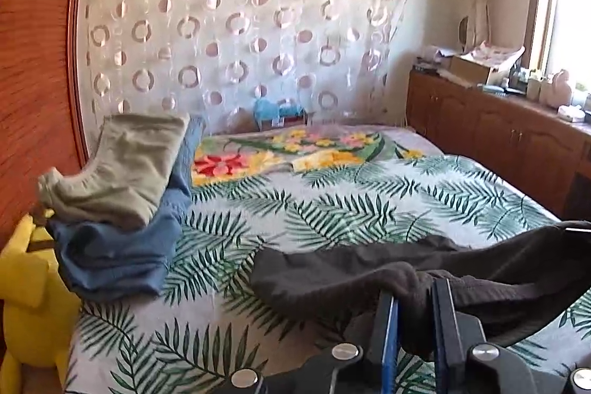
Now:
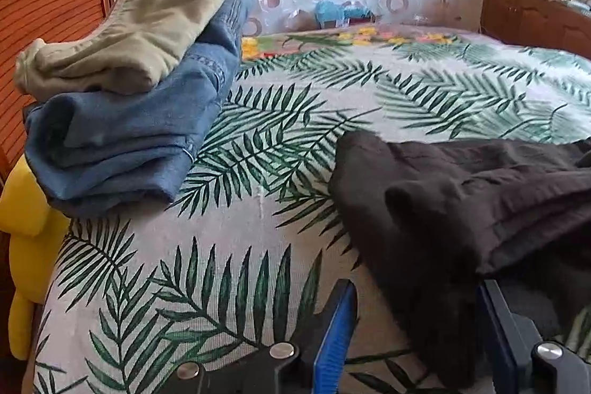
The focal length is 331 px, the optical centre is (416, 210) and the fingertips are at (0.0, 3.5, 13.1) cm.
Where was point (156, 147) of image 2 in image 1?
[147, 262]
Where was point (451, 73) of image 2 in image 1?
[341, 197]
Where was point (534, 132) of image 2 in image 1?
[393, 240]
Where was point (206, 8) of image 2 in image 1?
[168, 162]
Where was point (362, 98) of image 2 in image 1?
[275, 224]
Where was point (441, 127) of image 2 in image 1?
[325, 244]
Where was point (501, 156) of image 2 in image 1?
[352, 256]
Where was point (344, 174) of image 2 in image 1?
[259, 279]
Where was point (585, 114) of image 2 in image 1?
[445, 216]
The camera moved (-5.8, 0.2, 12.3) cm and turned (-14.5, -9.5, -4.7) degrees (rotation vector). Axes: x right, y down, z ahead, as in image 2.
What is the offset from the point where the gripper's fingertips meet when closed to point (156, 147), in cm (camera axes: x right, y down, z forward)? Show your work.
Same point in image 1: (147, 262)
Lens distortion: too large to triangulate
Estimated depth ≈ 13.8 cm
Right of the camera ≈ -14.4 cm
Down from the camera ≈ -3.5 cm
From the fingertips = (right, down, depth) − fingertips = (-14.4, -3.5, 13.8) − (0.0, 3.5, 13.1) = (-14.4, -7.0, 0.7) cm
Between the fingers? no
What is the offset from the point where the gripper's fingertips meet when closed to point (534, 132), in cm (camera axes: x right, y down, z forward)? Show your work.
Same point in image 1: (393, 240)
Lens distortion: too large to triangulate
Estimated depth ≈ 25.2 cm
Right of the camera ≈ 9.6 cm
Down from the camera ≈ -6.3 cm
From the fingertips = (right, down, depth) − fingertips = (9.6, -6.3, 25.2) − (0.0, 3.5, 13.1) = (9.6, -9.8, 12.1) cm
Between the fingers? no
